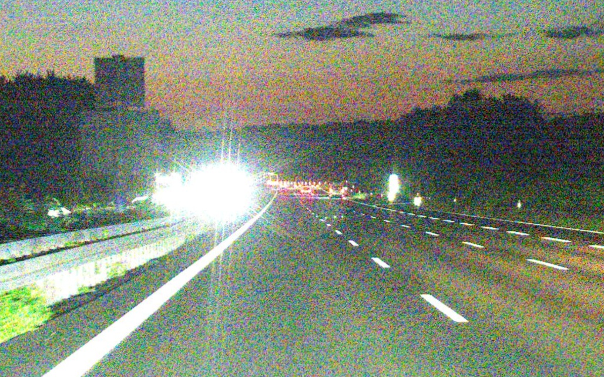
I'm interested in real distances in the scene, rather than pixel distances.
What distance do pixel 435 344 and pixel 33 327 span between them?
4.20 metres

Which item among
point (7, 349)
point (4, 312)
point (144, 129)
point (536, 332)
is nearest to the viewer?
point (7, 349)

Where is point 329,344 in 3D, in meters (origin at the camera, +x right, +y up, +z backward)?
(0.27, -1.54, -19.98)

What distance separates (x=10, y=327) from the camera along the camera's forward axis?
65.8 feet

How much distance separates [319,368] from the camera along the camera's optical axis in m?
17.5

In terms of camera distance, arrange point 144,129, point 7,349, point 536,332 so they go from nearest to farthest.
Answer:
point 7,349, point 536,332, point 144,129

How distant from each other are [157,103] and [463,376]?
4080cm

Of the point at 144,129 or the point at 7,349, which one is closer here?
the point at 7,349

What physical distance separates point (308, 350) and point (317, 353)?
0.51m

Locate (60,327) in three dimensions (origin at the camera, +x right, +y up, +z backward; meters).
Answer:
(-2.69, -1.54, -22.42)

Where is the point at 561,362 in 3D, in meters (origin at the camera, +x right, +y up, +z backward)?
(2.38, -1.58, -18.44)

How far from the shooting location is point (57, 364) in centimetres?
1781

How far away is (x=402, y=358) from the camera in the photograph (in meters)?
18.8

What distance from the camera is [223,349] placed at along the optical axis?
64.4 feet

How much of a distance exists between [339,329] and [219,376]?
6.12m

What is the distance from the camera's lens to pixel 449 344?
67.2ft

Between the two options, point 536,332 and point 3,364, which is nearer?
point 3,364

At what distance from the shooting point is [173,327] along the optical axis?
22.6 metres

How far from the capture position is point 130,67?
5710 cm

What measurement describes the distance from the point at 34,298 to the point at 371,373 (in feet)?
25.0

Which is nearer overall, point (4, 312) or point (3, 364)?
point (3, 364)

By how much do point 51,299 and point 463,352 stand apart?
6572 millimetres

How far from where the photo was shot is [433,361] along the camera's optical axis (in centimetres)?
1840
